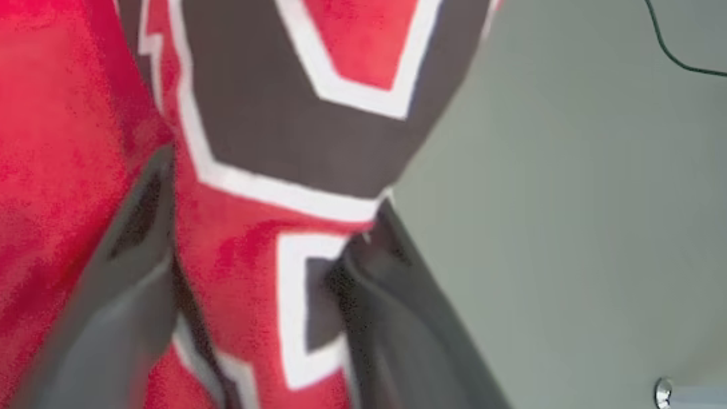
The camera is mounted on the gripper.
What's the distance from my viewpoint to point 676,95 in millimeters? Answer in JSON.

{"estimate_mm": 1086}

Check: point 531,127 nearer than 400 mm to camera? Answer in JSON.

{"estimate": false}

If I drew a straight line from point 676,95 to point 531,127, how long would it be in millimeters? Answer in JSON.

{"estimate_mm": 312}

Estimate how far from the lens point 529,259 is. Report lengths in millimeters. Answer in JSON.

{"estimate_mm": 906}

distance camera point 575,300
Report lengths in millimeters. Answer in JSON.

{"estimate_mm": 940}

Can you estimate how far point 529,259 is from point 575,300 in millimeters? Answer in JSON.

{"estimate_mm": 87}

